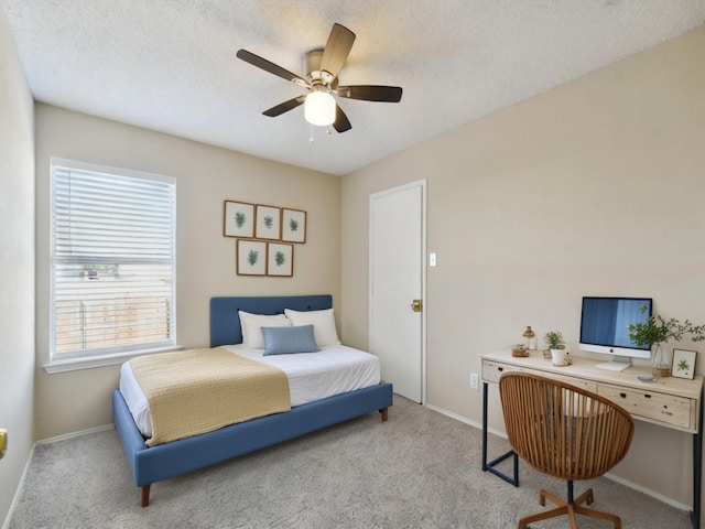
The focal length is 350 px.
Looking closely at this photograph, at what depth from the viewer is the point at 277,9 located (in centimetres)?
178

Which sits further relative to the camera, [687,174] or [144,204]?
[144,204]

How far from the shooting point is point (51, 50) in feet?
6.94

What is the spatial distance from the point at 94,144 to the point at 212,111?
1065 millimetres

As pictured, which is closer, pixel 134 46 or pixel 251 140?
pixel 134 46

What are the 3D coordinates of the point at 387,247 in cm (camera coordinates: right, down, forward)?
(38, -19, 391)

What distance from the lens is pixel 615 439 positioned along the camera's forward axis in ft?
5.25

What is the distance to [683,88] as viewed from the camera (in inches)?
79.4

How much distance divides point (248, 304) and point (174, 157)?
5.34 ft

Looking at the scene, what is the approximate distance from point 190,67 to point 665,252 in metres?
3.13

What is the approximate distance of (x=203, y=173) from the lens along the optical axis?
357 cm

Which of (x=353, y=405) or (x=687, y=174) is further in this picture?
(x=353, y=405)

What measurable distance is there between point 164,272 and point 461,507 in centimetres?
306

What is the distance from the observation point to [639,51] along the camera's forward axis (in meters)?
2.14

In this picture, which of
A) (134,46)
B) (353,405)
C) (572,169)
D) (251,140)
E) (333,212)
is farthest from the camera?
(333,212)

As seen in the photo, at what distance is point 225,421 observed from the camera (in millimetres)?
2309

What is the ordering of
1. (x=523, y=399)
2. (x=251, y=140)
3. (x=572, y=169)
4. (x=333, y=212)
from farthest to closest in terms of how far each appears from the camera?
(x=333, y=212), (x=251, y=140), (x=572, y=169), (x=523, y=399)

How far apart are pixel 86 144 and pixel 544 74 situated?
141 inches

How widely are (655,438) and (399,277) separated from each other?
230cm

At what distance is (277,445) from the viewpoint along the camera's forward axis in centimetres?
271

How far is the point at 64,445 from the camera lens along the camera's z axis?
106 inches

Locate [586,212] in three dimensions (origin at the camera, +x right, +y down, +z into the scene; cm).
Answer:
(159, -36, 240)

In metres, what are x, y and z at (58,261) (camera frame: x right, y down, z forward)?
(-2.36, -0.02, 2.83)
